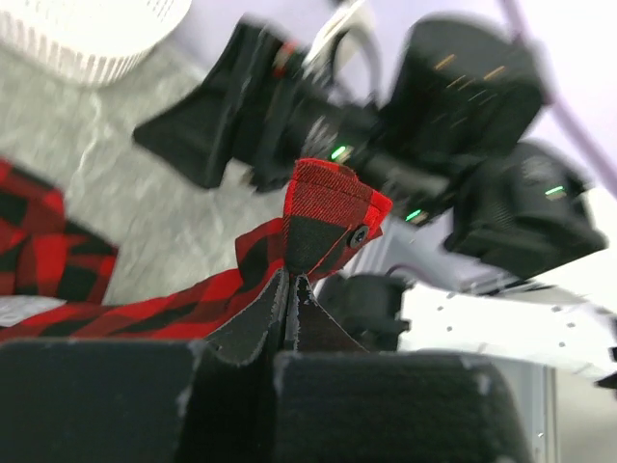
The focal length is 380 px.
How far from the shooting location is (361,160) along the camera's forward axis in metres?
0.231

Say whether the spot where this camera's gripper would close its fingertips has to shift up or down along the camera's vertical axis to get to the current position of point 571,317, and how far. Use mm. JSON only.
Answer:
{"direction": "down", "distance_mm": 62}

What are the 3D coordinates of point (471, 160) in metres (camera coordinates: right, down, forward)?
(0.092, -0.041, 0.210)

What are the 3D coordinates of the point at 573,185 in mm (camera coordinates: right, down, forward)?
(170, -31, 238)

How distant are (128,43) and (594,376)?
59.1 centimetres

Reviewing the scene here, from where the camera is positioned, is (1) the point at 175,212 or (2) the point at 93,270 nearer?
(2) the point at 93,270

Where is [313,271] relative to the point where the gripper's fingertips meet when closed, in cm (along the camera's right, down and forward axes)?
(0.8, -0.3, -0.6)

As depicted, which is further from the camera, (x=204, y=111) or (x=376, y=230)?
(x=204, y=111)

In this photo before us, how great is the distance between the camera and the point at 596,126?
1.551 feet

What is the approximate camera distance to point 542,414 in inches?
29.27

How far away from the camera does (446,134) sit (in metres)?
0.191

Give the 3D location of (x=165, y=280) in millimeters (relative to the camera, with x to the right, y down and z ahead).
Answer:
(-161, 52, 427)

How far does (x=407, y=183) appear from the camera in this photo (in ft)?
0.739

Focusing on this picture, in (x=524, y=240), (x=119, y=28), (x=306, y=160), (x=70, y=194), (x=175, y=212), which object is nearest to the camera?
(x=306, y=160)

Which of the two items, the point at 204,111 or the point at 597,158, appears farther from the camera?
the point at 597,158

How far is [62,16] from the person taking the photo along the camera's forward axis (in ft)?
1.599

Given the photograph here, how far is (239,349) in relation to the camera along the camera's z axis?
74mm

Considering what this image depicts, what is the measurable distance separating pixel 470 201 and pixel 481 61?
0.279 ft

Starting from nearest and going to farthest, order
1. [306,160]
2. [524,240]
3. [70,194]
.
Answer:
[306,160] → [524,240] → [70,194]

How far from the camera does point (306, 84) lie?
0.232 meters

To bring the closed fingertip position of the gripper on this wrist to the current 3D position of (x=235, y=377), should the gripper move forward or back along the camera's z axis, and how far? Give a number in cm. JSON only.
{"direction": "back", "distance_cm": 10.7}

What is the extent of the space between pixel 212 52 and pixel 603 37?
1.722 feet

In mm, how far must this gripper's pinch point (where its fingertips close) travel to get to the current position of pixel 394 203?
111

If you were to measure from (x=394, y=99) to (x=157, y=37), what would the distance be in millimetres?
384

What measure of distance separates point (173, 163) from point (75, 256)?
195 millimetres

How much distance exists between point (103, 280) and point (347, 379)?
409mm

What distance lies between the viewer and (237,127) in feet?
0.756
